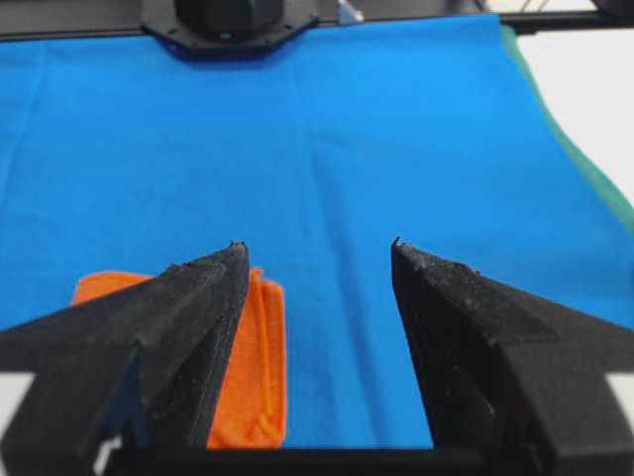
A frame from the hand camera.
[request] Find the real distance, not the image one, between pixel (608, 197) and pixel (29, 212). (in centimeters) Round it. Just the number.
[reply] 51
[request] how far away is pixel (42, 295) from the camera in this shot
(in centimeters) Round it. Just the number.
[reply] 48
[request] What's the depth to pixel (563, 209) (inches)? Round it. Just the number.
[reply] 22
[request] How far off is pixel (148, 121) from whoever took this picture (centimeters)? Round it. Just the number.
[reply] 63
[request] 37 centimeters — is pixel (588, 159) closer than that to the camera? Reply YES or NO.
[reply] NO
